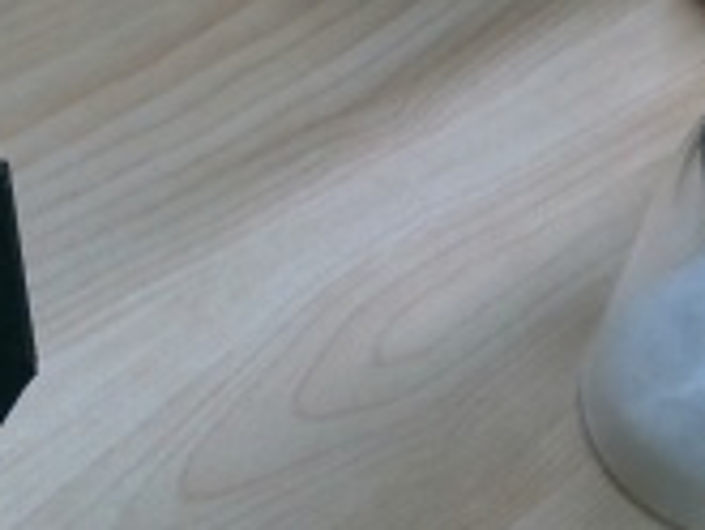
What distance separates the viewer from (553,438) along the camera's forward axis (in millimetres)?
185

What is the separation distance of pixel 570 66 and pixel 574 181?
1.53 inches

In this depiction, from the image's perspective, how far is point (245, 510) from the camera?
0.178 metres

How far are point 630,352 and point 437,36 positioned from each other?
0.394 feet

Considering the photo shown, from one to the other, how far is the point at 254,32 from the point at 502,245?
0.092 meters

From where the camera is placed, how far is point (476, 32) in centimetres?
24.8

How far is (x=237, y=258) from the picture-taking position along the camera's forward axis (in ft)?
0.681

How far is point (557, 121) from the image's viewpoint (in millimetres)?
230

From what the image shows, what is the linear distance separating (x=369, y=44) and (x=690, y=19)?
0.090 meters

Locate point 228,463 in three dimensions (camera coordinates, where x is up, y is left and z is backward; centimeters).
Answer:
(-3.8, 2.4, -18.3)

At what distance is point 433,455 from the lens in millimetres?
184

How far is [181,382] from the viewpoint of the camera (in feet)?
0.629

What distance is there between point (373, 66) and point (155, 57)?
0.188 feet

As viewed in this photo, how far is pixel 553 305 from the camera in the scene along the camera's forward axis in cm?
20.1

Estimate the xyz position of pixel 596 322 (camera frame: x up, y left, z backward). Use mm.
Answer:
(-12, -53, -199)

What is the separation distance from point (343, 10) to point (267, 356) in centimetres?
10.7

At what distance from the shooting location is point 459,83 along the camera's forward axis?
9.33 inches

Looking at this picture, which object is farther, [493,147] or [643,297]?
[493,147]

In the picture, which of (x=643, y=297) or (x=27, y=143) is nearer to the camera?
(x=643, y=297)

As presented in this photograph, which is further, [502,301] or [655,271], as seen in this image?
[502,301]

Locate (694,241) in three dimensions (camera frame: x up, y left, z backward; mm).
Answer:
(3, -48, -128)
